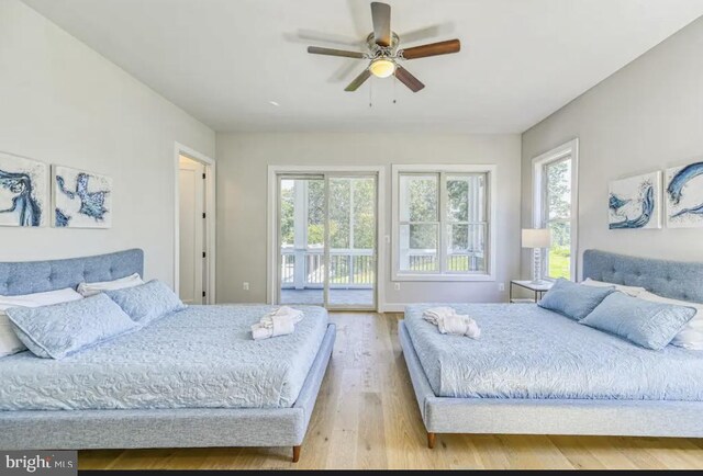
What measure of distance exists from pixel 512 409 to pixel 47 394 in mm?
2485

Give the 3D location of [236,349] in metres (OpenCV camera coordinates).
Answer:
(-0.72, 0.70, 1.94)

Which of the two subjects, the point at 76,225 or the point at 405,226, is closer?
the point at 76,225

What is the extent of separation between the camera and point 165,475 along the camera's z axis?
1561 mm

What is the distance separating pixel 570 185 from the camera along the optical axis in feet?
12.0

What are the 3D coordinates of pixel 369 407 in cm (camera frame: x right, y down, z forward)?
(13, 122, 223)

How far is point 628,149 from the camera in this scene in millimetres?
2811

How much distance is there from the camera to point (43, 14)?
2.21 m

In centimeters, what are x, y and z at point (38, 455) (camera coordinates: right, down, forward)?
(-156, 109, 155)

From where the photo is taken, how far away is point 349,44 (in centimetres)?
250

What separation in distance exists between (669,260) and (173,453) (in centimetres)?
371

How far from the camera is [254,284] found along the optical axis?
486 cm

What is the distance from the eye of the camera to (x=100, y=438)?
1607 millimetres

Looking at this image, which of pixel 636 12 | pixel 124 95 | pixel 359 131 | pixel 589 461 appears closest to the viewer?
pixel 589 461

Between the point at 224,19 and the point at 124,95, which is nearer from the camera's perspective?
the point at 224,19

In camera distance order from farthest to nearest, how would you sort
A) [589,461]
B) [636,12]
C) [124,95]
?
[124,95] > [636,12] > [589,461]

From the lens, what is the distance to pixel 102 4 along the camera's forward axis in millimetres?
2109

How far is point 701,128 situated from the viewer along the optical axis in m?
2.21

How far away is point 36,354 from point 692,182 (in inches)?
174

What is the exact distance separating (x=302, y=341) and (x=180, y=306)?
1550mm

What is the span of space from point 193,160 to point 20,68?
2403mm

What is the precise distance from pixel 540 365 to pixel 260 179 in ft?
14.0

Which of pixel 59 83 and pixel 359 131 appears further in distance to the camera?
pixel 359 131
